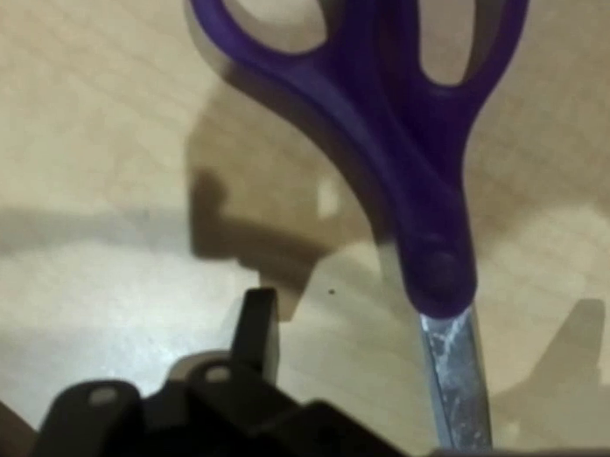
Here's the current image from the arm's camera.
From the camera, how far is pixel (509, 306) (centimeters)?
Answer:
17.5
From the camera, how far is pixel (449, 341) (centimeters)?
Answer:
16.8
From the camera, how far is pixel (68, 392) (centimeters)?
Answer:
10.8
From the camera, how far is pixel (57, 44) (centimeters)?
Answer:
15.5
From the camera, how far is pixel (339, 252) (centimeters)?
Answer:
17.0
From the camera, how far is pixel (94, 51) (centimeters)?
Answer:
15.5
